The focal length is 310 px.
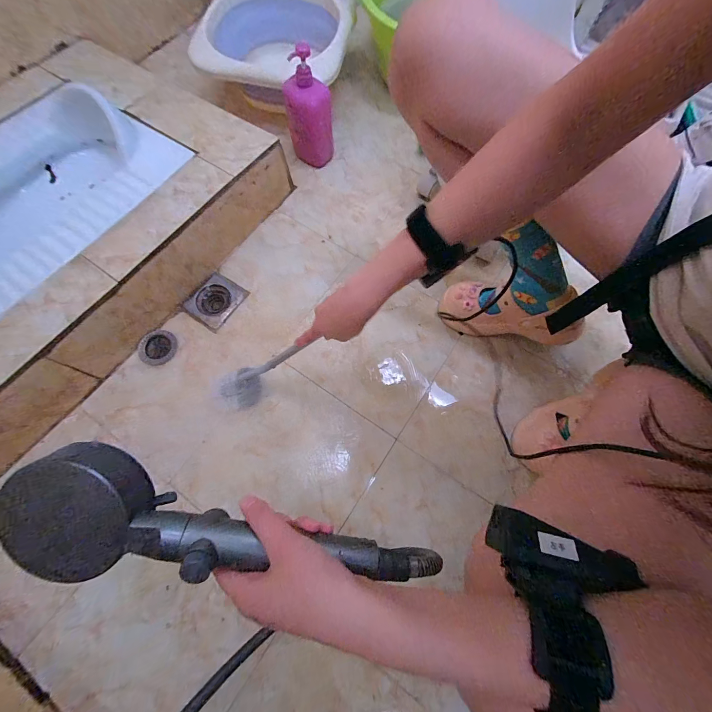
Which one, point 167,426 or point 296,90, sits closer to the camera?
point 167,426

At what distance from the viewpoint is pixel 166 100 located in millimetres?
706

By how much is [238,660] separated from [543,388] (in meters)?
0.614

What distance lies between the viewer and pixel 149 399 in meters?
0.615

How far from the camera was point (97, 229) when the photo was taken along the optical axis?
23.51 inches

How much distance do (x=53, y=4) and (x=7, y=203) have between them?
516mm

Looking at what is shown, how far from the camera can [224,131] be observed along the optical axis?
67.5 centimetres

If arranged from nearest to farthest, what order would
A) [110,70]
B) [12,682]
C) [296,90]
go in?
1. [12,682]
2. [296,90]
3. [110,70]

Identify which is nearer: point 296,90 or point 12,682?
point 12,682

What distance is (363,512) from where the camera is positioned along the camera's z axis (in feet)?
1.748

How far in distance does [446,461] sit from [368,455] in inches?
5.63

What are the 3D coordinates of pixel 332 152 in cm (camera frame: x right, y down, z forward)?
(-6.1, -52.0, 79.3)

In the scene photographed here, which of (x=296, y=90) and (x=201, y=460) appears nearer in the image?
(x=201, y=460)

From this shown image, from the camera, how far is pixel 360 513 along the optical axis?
1.742 ft

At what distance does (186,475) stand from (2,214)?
701mm

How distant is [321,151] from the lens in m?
0.783

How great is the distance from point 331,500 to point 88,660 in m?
0.422

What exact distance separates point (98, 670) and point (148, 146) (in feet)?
3.052

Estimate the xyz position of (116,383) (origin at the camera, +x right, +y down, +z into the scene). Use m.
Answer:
(-0.484, 0.055, 0.626)

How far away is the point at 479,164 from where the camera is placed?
0.254m

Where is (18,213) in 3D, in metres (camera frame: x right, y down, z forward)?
(-0.744, -0.314, 0.682)

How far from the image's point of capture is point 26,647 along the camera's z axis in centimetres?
46.6

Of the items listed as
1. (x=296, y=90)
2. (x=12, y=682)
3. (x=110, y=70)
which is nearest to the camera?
(x=12, y=682)
